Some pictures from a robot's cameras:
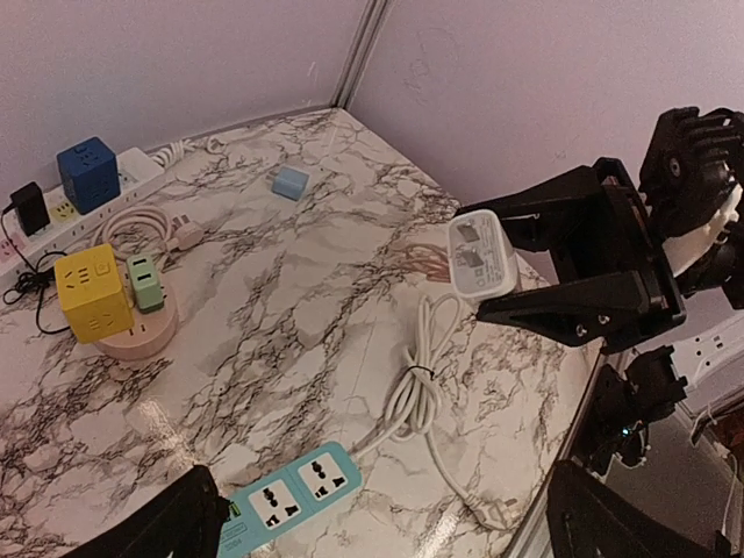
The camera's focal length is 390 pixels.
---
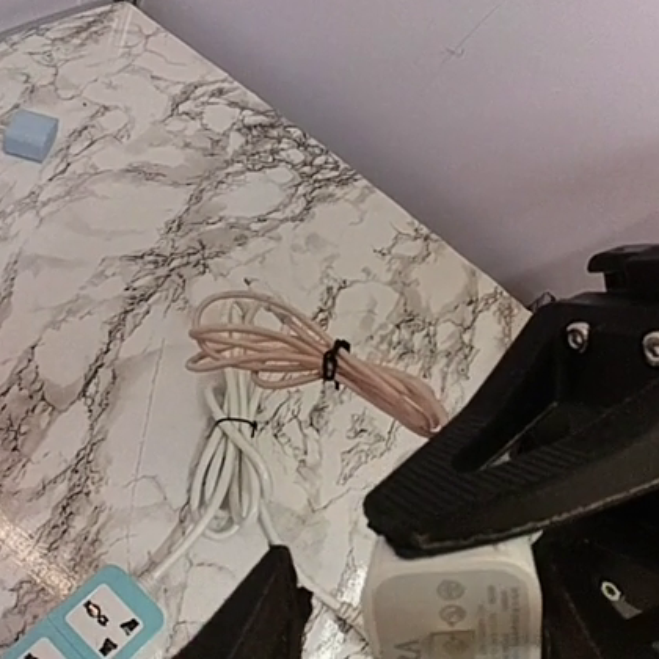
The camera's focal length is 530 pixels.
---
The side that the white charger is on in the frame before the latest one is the right.
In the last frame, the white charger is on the right.
